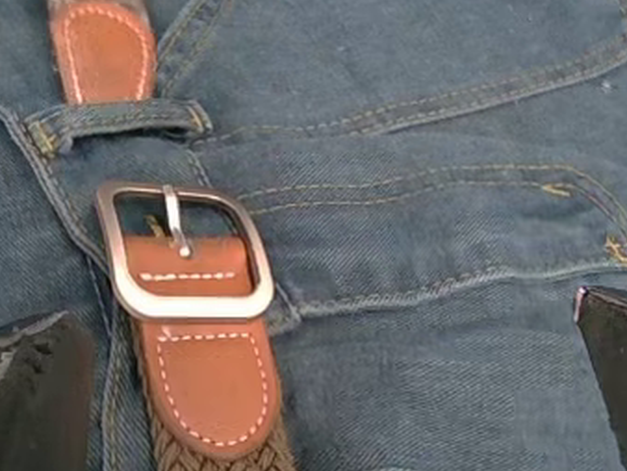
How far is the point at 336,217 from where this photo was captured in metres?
0.19

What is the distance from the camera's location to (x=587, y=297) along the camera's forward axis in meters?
0.11

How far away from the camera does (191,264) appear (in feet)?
0.50

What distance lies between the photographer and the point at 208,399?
137 millimetres

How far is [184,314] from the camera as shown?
14.3 cm

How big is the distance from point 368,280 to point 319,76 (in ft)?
0.26

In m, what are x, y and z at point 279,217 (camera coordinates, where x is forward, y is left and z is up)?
(0.185, 0.009, 0.004)

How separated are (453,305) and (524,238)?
0.04 meters

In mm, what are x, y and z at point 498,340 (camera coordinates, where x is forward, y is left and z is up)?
(183, -46, -26)

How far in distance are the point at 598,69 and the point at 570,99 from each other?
22 millimetres

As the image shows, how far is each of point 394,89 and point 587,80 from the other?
0.07 m

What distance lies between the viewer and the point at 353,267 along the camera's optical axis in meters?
0.18

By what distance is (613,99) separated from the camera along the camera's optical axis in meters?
0.26

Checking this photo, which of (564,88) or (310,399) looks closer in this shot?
(310,399)

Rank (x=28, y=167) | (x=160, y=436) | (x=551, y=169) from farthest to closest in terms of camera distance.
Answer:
(x=551, y=169) → (x=28, y=167) → (x=160, y=436)

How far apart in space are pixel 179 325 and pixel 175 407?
0.056 feet

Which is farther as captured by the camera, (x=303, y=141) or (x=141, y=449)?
(x=303, y=141)

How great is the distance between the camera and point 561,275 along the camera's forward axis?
0.20 m

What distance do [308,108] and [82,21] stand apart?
0.223ft

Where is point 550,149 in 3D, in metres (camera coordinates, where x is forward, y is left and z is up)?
(0.234, -0.074, 0.027)

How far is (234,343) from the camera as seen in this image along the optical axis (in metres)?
0.14

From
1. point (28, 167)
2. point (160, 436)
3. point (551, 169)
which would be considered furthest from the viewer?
point (551, 169)

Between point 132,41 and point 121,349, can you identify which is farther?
point 132,41
